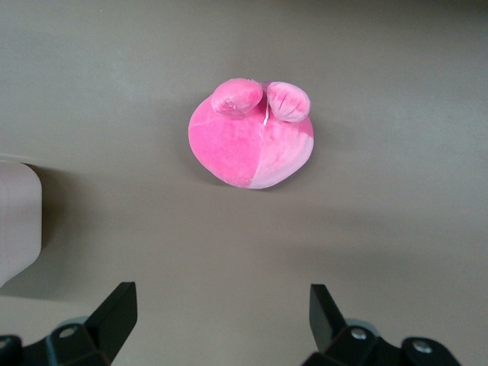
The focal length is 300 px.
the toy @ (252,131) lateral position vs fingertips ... 0.020 meters to the right
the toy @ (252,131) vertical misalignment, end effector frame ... 0.101 meters up
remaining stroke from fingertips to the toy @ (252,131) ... 0.216 meters
